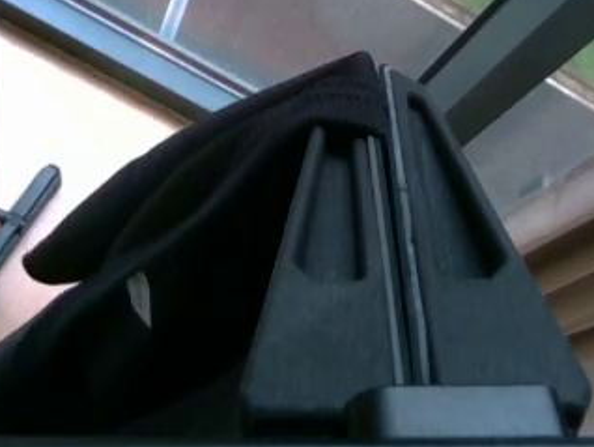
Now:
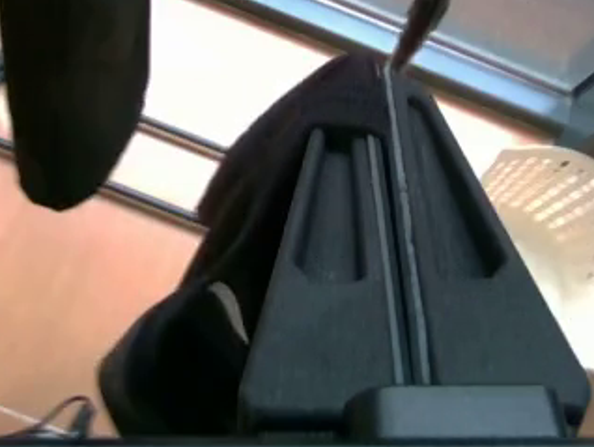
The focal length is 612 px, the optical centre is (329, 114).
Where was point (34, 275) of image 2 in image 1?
out of view
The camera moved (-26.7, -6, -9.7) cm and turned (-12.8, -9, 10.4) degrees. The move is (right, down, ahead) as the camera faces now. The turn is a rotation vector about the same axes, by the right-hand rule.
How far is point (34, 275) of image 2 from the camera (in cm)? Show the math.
In image 1: out of view, so can't triangulate
Estimated depth ≈ 109.7 cm
